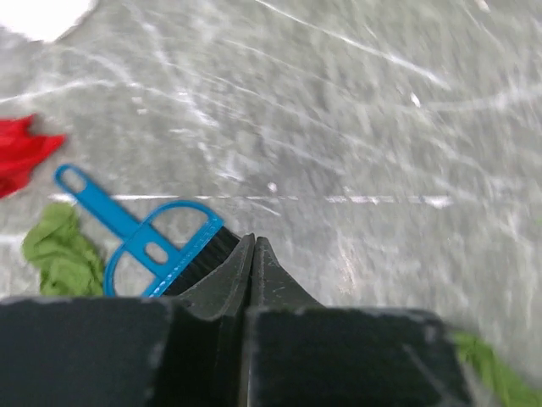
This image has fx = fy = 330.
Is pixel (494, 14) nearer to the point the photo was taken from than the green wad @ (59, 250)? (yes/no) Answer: No.
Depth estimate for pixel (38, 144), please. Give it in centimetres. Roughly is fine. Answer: 25 cm.
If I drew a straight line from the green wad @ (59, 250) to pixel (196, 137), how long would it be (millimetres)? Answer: 132 mm.
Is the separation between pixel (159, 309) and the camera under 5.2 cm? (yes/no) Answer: Yes.
